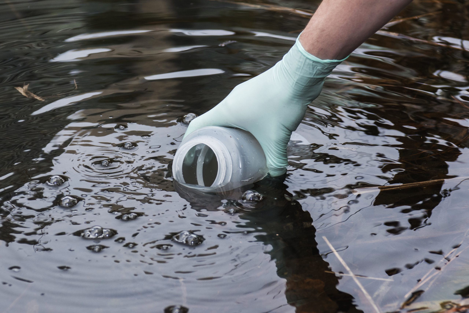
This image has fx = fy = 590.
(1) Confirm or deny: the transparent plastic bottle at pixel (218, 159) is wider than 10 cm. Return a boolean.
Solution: false
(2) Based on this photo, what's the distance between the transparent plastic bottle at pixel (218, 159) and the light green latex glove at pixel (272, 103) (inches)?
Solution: About 3.7 in, straight-line.
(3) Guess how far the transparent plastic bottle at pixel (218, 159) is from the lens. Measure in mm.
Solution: It's about 634 mm away.
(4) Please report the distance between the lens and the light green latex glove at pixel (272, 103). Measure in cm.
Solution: Approximately 66.7 cm.
